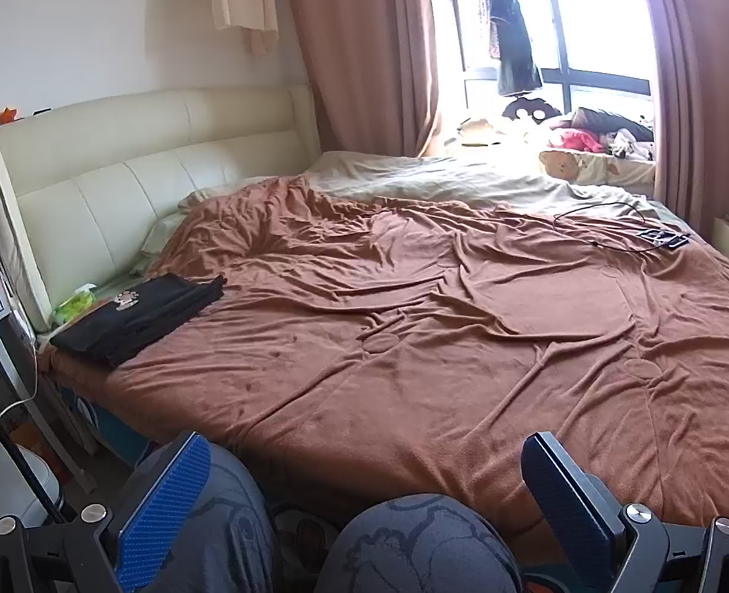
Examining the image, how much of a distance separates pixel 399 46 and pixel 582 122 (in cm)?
94.6

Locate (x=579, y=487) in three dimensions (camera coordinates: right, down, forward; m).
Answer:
(0.058, 0.050, 0.082)

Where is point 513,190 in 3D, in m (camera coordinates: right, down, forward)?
(0.446, -0.326, 1.064)

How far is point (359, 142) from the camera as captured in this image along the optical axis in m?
1.90

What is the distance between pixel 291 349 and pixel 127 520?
395mm

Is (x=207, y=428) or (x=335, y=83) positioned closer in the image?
(x=207, y=428)

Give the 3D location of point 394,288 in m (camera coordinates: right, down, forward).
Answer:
(0.048, -0.012, 0.600)

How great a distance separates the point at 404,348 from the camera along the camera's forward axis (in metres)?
0.43

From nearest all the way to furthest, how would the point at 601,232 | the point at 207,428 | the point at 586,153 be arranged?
1. the point at 207,428
2. the point at 601,232
3. the point at 586,153

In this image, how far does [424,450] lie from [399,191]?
934 mm

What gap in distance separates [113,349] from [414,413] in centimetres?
42.9

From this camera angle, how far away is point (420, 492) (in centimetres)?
25.7

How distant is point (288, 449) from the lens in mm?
313

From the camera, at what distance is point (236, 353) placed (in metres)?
0.46

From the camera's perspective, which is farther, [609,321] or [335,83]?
[335,83]

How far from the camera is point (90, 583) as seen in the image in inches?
1.70

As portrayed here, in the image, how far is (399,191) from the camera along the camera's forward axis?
1.11 metres

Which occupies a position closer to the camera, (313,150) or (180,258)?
(180,258)

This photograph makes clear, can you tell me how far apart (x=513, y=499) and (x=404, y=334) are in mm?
256

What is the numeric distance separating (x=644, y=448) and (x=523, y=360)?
16.3cm

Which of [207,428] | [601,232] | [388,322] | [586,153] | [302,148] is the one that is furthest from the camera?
[302,148]

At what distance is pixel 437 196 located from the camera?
107.9cm

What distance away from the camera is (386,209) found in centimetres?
104.7
